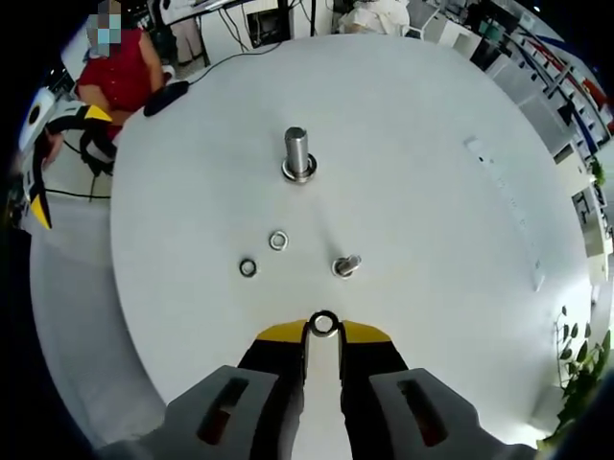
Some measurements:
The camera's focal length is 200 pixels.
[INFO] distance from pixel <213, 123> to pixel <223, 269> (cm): 21.7
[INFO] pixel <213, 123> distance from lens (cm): 24.4
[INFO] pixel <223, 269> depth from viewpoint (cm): 19.1
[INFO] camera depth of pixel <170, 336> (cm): 16.9
